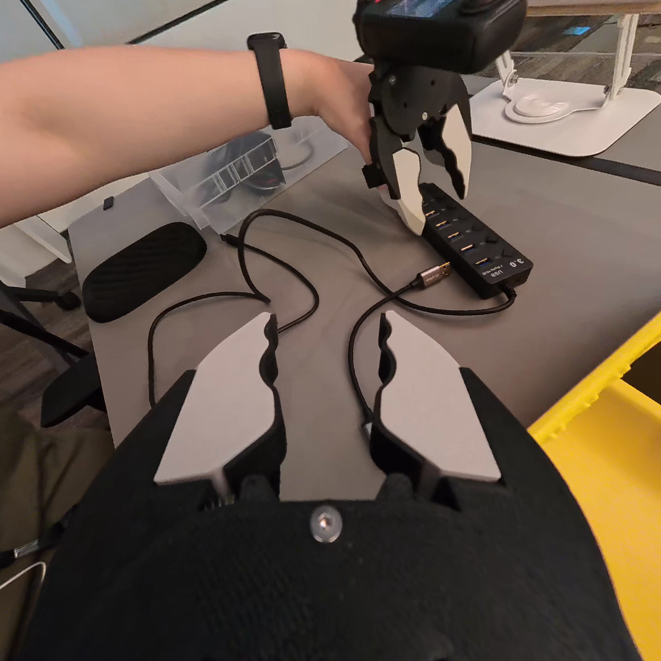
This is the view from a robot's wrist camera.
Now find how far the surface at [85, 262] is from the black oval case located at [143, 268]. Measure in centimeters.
17.8

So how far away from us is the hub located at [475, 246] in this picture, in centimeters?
26.8

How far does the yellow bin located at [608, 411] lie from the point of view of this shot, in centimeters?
18.9

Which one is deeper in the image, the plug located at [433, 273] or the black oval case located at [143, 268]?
black oval case

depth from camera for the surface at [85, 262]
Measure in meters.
0.472

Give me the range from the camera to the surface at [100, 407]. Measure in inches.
19.8

